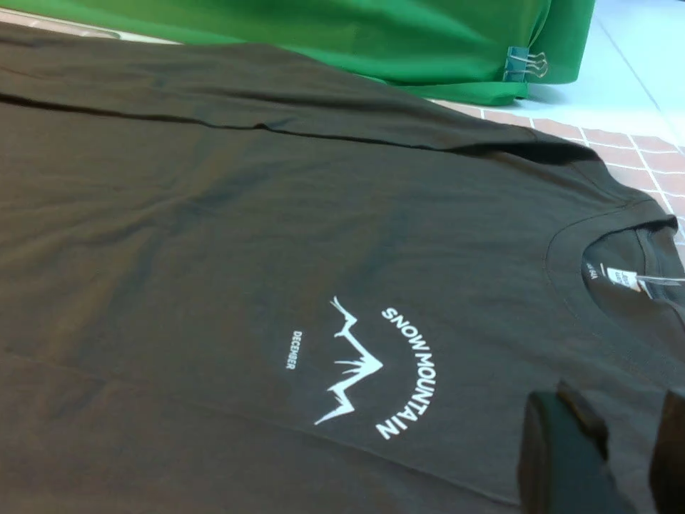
The shirt located at <192, 250> and the spot at <373, 477> are 18.0 cm apart.
Of the shirt located at <192, 250> and the spot at <373, 477>, the one farther from the camera is the shirt located at <192, 250>.
Between the spot at <464, 245> and the spot at <630, 336>, the lens is nearest to the spot at <630, 336>.
The photo places the spot at <418, 386> at a depth of 32.3 cm.
Straight-line distance, the spot at <418, 386> to the spot at <464, 245>: 13.8 cm.
Looking through the camera, the spot at <160, 46> is about 61.5 cm away.
From where the picture was taken, the spot at <335, 286> is about 37.8 cm away.
The spot at <336, 239> appears at a camera distance of 41.6 cm.
